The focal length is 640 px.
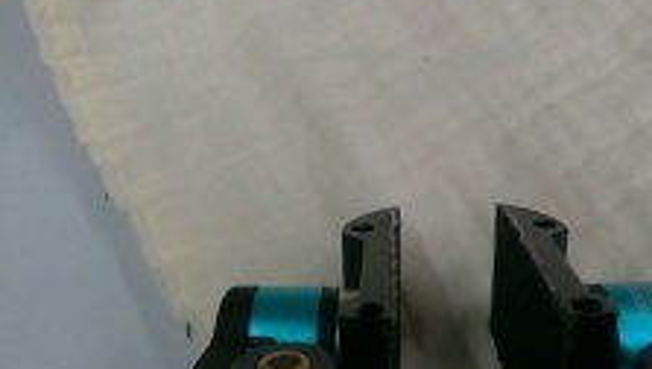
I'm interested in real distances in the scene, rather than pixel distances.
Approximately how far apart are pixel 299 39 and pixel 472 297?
0.07m

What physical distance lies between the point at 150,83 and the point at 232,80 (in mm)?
19

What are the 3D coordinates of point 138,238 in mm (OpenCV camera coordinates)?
(-36, 11, 126)

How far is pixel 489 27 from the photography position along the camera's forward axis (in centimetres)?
13.9

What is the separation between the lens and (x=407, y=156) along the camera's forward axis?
0.412 ft

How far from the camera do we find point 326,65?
141mm

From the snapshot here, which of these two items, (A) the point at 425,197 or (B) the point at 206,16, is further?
(B) the point at 206,16

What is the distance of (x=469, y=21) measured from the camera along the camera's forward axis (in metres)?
0.14

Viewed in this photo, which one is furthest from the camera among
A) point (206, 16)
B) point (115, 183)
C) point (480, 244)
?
point (206, 16)

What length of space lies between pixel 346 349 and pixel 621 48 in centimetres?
9.7

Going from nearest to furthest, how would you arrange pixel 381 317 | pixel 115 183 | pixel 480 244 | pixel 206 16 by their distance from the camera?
pixel 381 317
pixel 480 244
pixel 115 183
pixel 206 16

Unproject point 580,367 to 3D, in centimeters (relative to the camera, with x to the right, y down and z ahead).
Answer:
(2.8, 2.0, 6.6)

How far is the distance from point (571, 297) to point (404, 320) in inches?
1.55

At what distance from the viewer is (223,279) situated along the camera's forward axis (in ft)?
0.39

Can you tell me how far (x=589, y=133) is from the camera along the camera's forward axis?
121mm

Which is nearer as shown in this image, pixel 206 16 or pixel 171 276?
pixel 171 276

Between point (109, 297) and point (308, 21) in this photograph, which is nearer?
point (109, 297)

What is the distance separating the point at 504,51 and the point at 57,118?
9.8 cm

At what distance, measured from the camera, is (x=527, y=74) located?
131mm

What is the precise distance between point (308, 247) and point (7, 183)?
0.221 ft

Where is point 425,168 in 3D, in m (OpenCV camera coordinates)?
(0.020, -0.003, 0.123)

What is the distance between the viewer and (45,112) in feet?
0.48

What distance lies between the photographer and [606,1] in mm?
138
